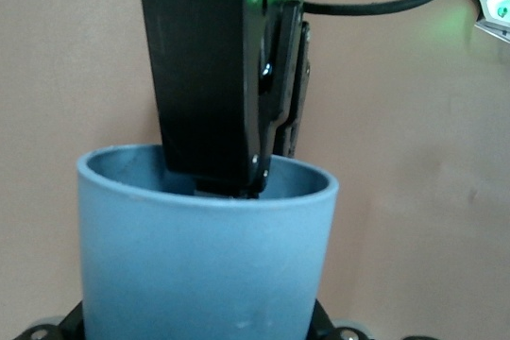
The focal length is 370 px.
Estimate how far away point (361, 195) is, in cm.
50.9
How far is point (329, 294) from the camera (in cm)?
48.6
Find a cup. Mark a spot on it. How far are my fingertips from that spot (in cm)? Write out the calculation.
Where the fingertips would meet: at (202, 304), depth ≈ 16.4 cm
Cup: at (200, 284), depth ≈ 8.3 cm
Forward = object depth − fingertip depth = 8.3 − 16.4 = -8.1 cm
Right of the fingertips ≈ 0.5 cm
Down from the fingertips ≈ -3.5 cm
Total distance = √(forward² + right² + down²) = √((-8.1)² + 0.5² + (-3.5)²) = 8.8 cm
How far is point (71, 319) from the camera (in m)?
0.119
